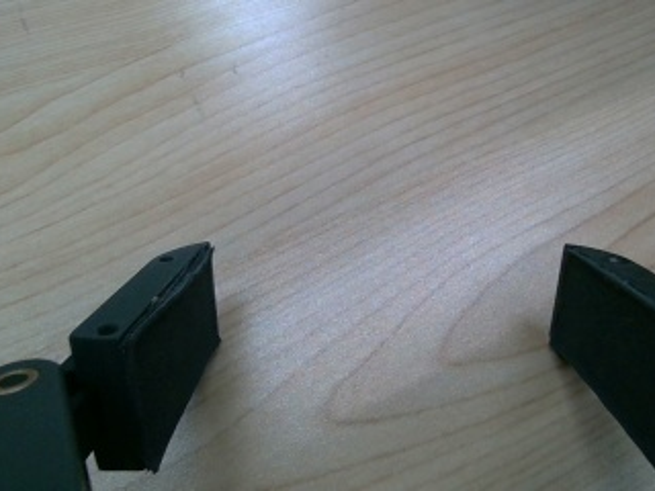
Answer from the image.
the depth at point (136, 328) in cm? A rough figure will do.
6
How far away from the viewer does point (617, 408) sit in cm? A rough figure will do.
7
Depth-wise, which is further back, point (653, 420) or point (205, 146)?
point (205, 146)
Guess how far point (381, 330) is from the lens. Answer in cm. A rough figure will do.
10
